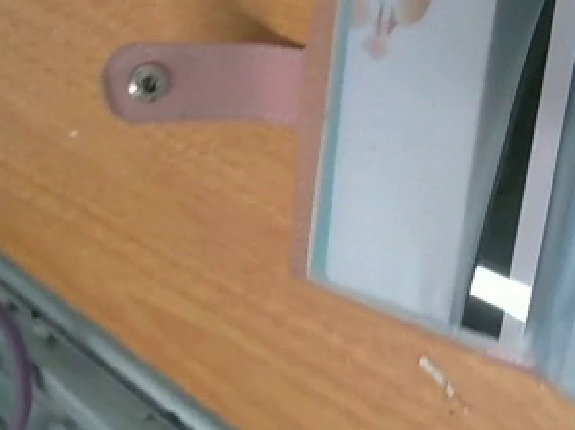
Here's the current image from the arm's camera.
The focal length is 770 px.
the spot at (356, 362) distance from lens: 211 mm.
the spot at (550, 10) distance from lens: 151 mm.
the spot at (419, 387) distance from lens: 199 mm.
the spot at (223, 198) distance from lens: 232 mm.
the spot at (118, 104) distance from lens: 200 mm.
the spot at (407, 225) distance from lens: 182 mm.
